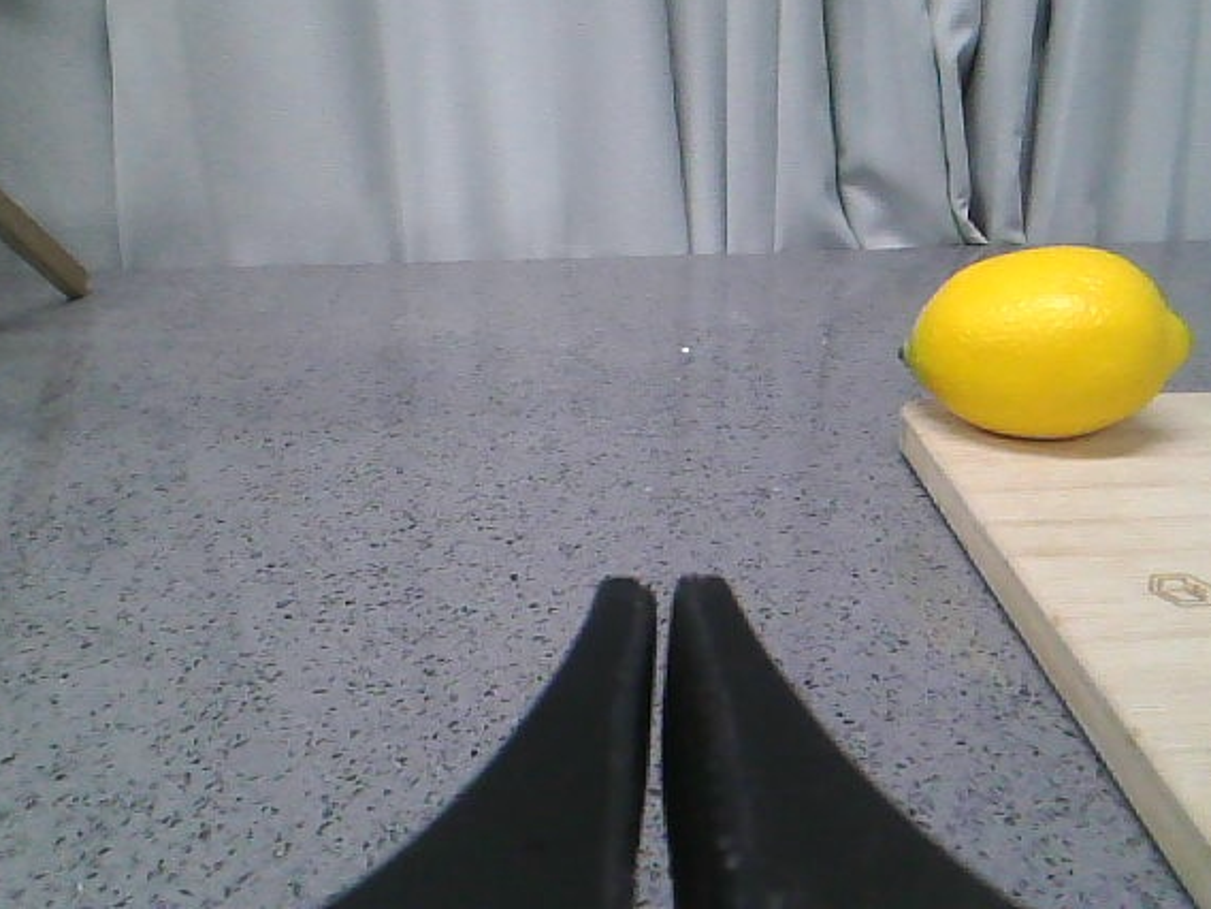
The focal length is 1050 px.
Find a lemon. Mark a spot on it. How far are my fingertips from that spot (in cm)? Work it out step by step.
Where the fingertips would meet: pixel (660, 653), depth ≈ 11.6 cm
Lemon: pixel (1047, 340), depth ≈ 34.3 cm
Ahead = object depth − fingertip depth = 34.3 − 11.6 = 22.7 cm
Right of the fingertips ≈ 12.5 cm
Down from the fingertips ≈ -3.7 cm
Total distance = √(ahead² + right² + down²) = √(22.7² + 12.5² + (-3.7)²) = 26.2 cm
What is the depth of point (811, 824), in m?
0.071
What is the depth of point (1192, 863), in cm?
20.8
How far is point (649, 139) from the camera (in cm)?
69.5
